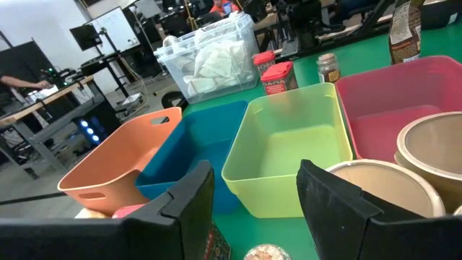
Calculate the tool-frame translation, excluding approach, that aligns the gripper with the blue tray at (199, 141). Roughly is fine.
3 in to the left, then 5 in down.
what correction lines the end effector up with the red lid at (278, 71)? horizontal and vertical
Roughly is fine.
3 in to the right, then 0 in up.
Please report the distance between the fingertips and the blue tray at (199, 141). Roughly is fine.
15 in.
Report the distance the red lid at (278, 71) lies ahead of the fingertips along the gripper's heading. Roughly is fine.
15 in.
